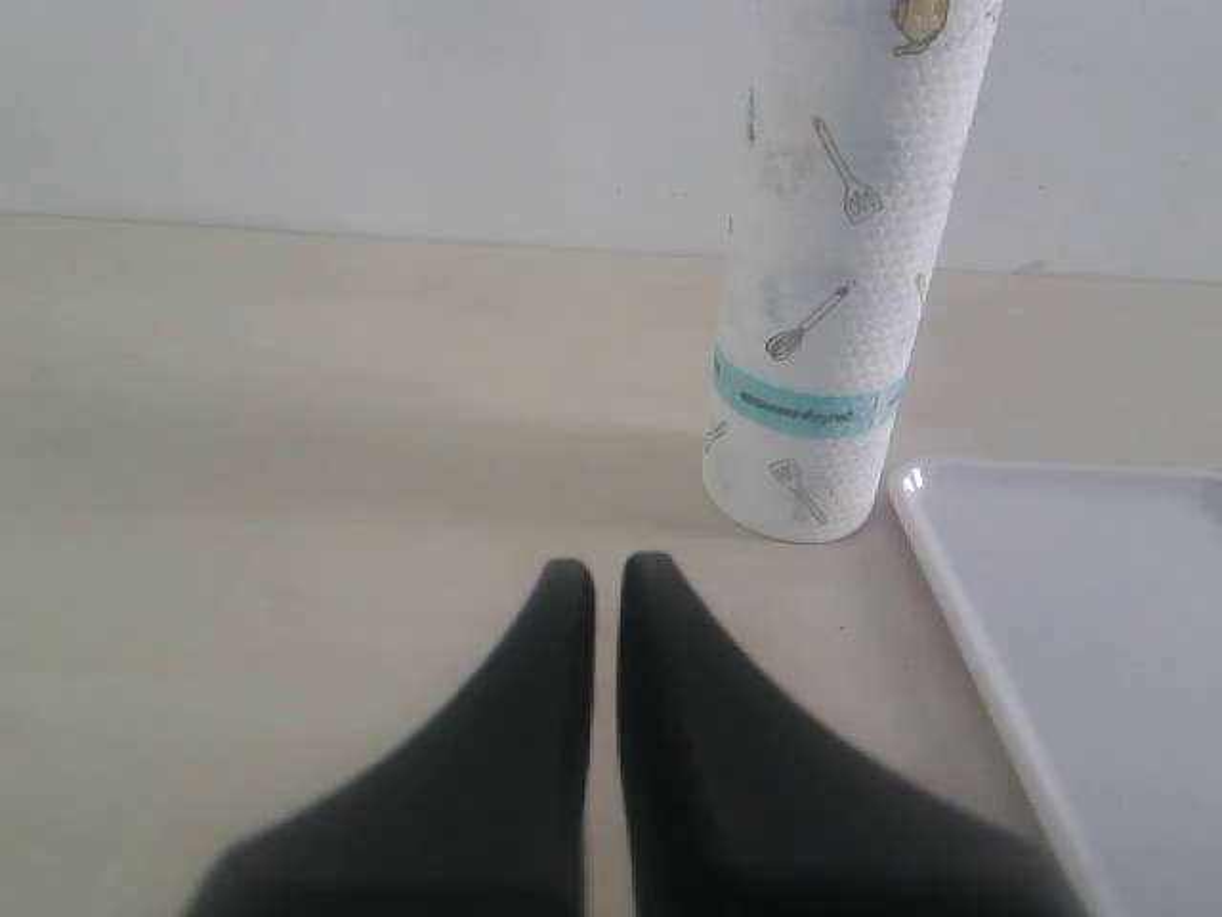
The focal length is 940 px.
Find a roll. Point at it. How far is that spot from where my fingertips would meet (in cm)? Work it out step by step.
Where the fingertips would meet: at (620, 666), depth ≈ 12.0 cm
Roll: at (863, 94), depth ≈ 31.2 cm
Ahead = object depth - fingertip depth = 31.2 - 12.0 = 19.2 cm
Right of the fingertips ≈ 8.3 cm
Down from the fingertips ≈ -13.8 cm
Straight-line distance = √(ahead² + right² + down²) = √(19.2² + 8.3² + (-13.8)²) = 25.1 cm
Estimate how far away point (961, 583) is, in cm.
40.3
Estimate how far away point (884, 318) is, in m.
0.361
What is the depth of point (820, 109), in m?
0.321
